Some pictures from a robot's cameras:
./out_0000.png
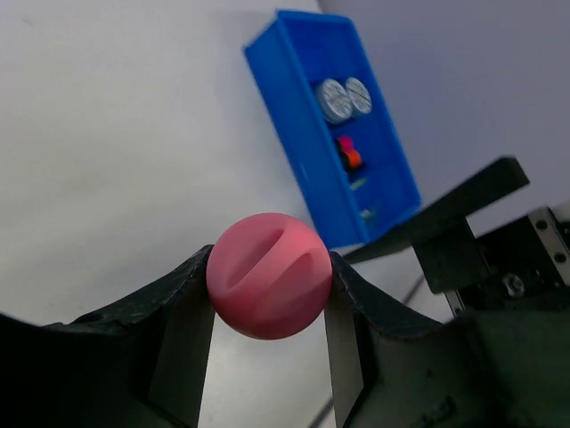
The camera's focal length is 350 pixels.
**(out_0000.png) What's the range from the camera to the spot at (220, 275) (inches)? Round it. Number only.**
4

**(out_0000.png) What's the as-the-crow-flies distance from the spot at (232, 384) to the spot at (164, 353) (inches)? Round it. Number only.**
14

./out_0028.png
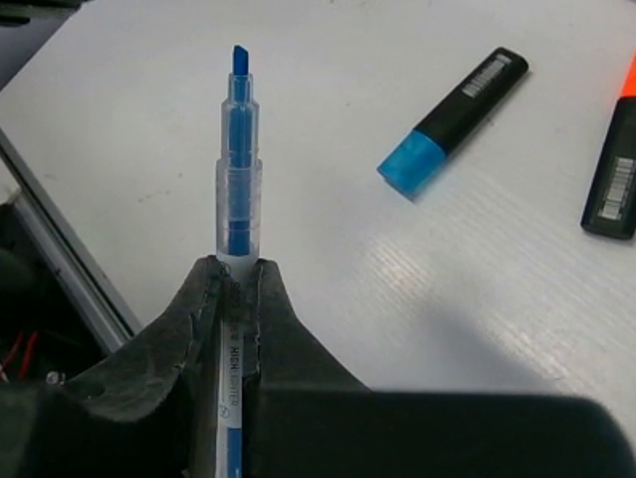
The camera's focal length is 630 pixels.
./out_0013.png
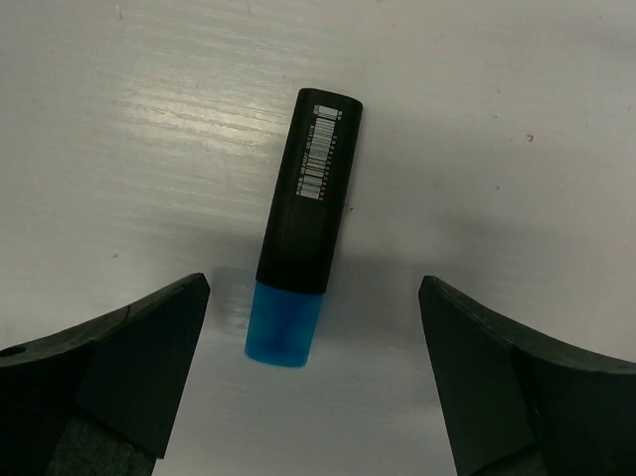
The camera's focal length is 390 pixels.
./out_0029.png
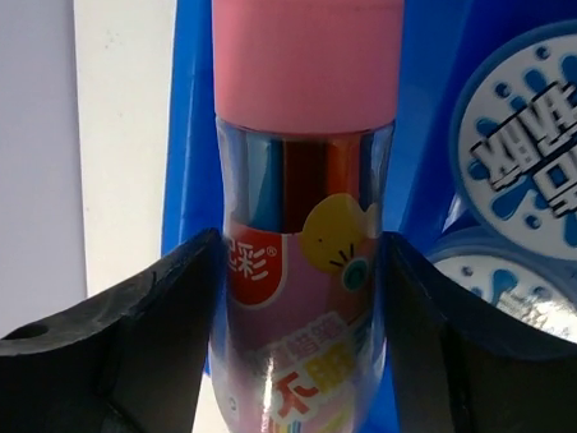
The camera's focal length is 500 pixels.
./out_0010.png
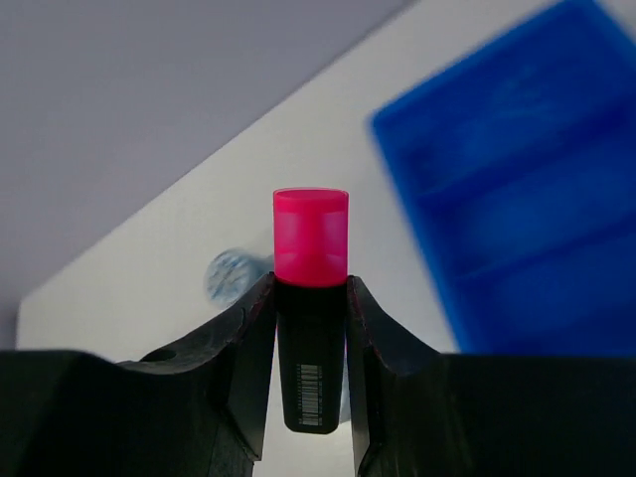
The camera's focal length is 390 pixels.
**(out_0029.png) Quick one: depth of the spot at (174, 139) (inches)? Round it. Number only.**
8

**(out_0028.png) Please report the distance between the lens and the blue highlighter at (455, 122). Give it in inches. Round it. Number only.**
14

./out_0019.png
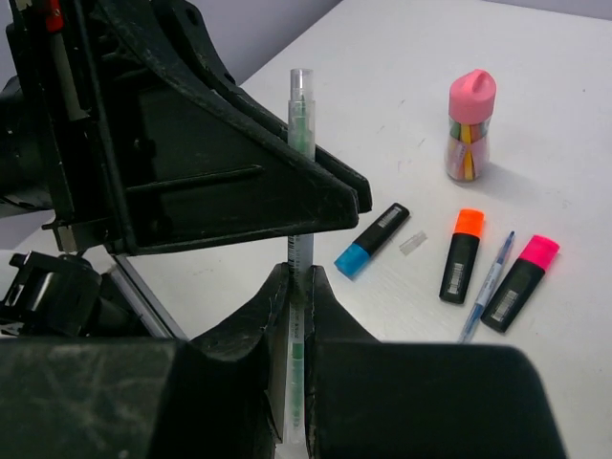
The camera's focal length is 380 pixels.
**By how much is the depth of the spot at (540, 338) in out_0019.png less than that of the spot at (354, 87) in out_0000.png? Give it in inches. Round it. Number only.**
9

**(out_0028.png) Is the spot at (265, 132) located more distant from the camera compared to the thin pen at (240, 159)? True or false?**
true

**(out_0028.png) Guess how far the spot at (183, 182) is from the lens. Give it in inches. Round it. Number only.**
18

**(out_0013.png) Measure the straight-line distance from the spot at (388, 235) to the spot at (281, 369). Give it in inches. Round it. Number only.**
3

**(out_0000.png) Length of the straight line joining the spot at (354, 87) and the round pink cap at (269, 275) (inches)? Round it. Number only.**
21

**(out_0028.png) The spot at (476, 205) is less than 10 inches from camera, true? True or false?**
false

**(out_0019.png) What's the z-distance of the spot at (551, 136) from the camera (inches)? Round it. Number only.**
17

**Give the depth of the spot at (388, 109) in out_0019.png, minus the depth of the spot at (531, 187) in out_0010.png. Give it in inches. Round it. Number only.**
8

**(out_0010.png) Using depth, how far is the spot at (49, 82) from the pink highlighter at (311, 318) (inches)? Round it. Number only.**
19

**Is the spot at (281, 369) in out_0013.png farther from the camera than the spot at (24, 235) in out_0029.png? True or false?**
false

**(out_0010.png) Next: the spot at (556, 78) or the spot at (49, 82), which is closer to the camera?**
spot at (556, 78)

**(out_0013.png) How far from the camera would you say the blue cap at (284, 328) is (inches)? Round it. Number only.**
6

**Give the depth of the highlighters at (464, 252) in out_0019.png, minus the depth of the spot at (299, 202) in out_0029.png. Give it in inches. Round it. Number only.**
11

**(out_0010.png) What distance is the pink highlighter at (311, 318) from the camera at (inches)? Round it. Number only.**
5

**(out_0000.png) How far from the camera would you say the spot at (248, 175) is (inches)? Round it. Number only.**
19

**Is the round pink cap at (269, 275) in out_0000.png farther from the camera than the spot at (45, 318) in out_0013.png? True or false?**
false

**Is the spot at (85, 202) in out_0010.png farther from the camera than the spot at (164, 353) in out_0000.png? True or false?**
true

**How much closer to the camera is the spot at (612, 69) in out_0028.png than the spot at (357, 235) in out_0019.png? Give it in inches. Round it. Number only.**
4

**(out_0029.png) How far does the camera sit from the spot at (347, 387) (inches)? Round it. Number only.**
5

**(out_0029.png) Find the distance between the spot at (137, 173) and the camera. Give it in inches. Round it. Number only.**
14

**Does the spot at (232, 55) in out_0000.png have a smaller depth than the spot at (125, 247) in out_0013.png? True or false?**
false

